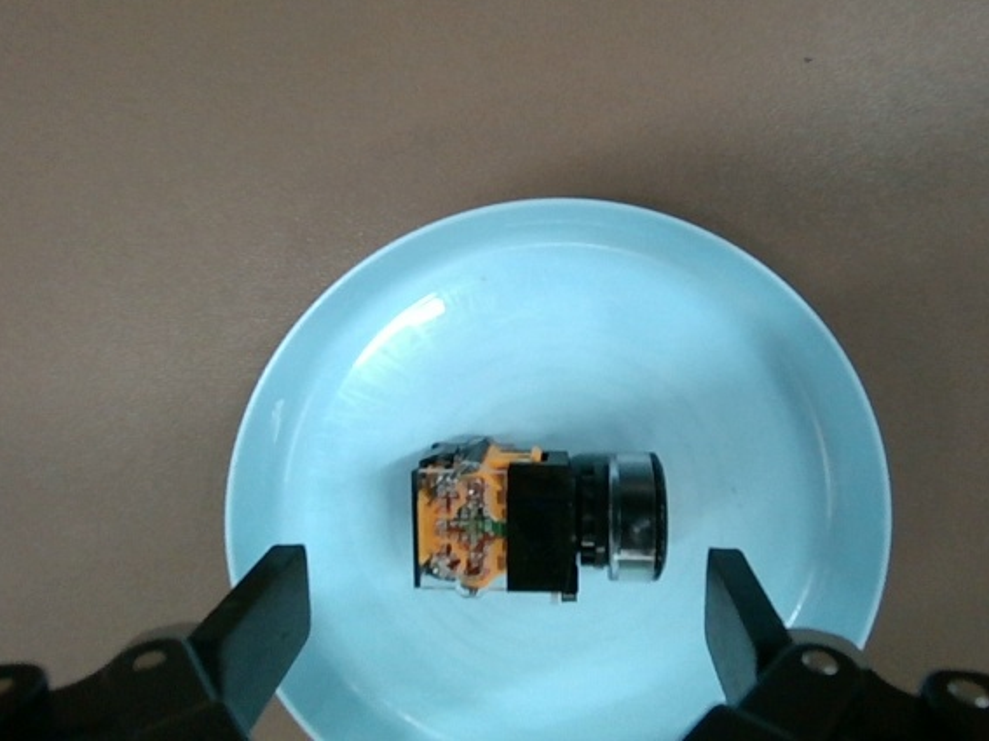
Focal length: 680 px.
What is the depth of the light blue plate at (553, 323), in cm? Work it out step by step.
Real size: about 18.2 cm
Edges: (231, 470), (885, 470)
Size in pixels = 885 - 231 = 654 px
Depth = focal length * real size / size in pixels = 680 * 18.2 / 654 = 18.9 cm
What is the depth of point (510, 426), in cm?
19.8
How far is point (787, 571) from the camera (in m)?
0.202
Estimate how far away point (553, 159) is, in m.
0.198
